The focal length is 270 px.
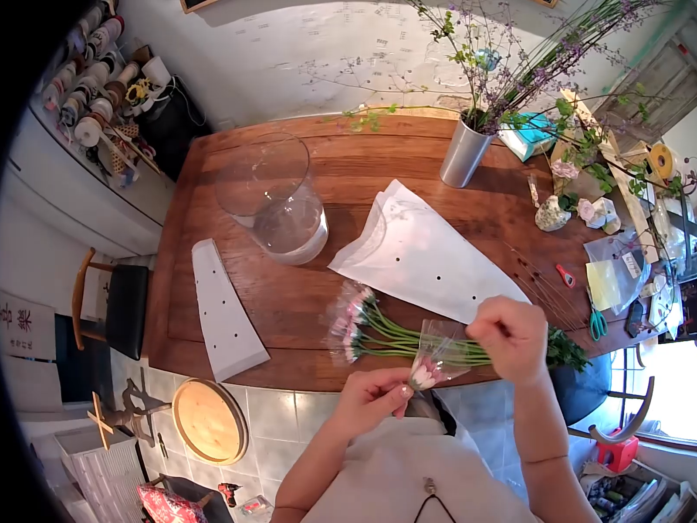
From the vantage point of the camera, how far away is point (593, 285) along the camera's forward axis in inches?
22.78

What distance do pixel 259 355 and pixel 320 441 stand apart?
40.9cm

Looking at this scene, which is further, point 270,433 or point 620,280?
point 270,433

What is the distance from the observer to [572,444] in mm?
847

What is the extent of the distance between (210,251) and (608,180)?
88.7cm

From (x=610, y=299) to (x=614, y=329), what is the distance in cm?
11.9

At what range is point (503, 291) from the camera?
1.833 ft

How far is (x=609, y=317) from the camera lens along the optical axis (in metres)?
0.540

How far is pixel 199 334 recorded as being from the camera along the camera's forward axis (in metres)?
0.673

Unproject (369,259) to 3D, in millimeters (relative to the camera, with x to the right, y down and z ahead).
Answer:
(46, -6, 603)

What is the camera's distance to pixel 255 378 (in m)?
0.653

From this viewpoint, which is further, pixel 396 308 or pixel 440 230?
pixel 396 308

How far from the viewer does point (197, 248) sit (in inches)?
29.53

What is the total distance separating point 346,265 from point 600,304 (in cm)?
79.7

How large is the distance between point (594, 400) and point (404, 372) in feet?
4.048

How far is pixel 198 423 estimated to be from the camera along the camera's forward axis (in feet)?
4.369

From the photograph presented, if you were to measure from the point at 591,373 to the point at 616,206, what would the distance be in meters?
0.760

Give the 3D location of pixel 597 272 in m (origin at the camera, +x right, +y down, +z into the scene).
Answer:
(0.786, 0.024, 0.582)

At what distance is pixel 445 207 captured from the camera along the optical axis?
72.4 centimetres

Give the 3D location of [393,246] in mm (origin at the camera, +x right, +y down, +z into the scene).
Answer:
(98, -34, 588)
